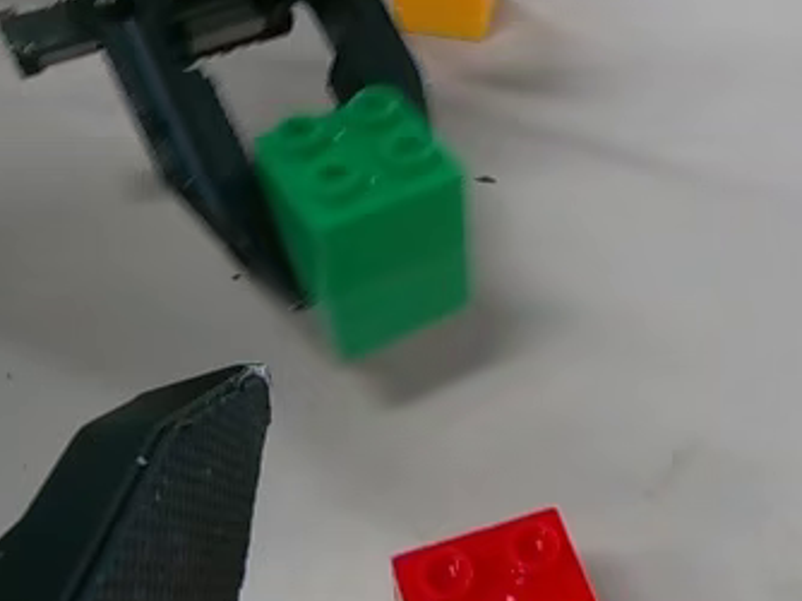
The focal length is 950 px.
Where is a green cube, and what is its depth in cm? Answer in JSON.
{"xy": [366, 188], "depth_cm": 17.5}
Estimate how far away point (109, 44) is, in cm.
19.8
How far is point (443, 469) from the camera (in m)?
0.202
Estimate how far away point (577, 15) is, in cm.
31.2
